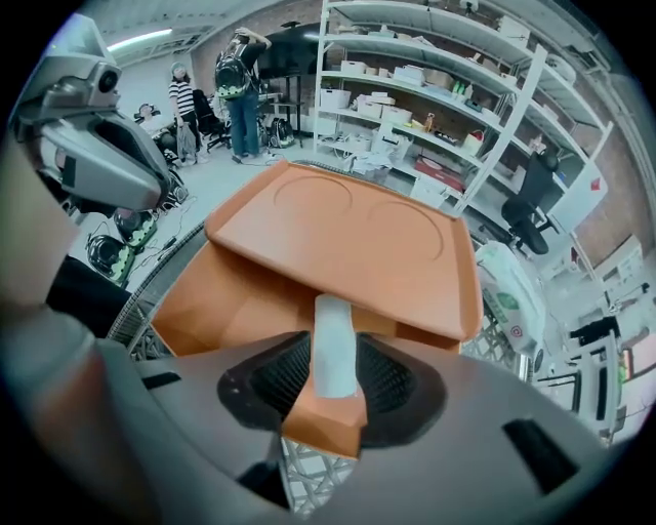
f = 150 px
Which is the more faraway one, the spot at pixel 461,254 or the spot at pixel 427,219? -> the spot at pixel 427,219
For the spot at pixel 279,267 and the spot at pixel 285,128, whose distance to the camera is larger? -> the spot at pixel 285,128
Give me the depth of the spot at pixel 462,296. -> 10.9 cm
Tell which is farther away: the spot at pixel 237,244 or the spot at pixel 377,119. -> the spot at pixel 377,119
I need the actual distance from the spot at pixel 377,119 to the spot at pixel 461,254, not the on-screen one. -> 189.9 cm
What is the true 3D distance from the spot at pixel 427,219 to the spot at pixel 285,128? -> 259.2 cm
